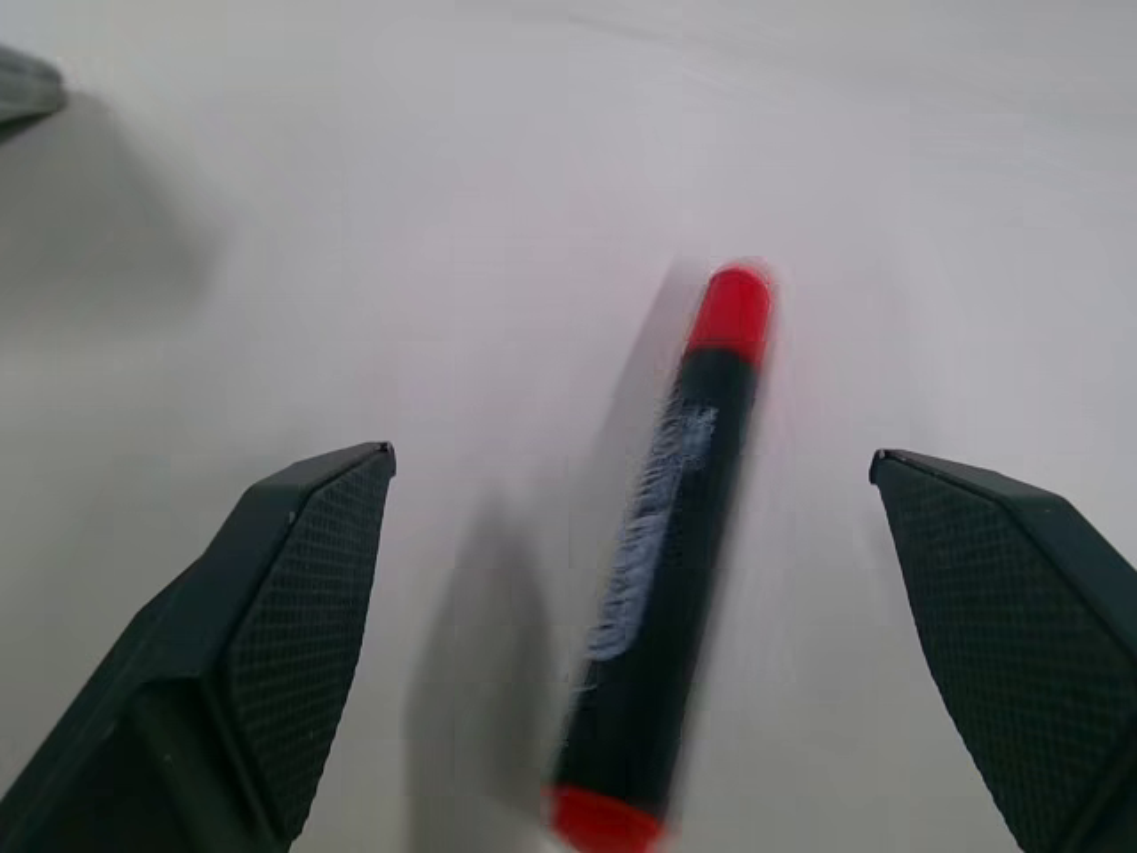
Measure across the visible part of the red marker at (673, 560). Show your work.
True span: about 1.6 cm
Endpoints: (618, 549), (717, 570)
Span in pixels = sqrt((717 - 618)^2 + (570 - 549)^2) = 101 px
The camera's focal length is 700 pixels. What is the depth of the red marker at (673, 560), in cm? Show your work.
Distance = focal length * true span / span in pixels = 700 * 1.6 / 101 = 11.1 cm
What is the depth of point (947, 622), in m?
0.083
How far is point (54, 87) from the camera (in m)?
0.187
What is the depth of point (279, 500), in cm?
7.3
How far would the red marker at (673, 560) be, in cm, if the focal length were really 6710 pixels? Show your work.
Distance = focal length * true span / span in pixels = 6710 * 1.6 / 101 = 106.3 cm
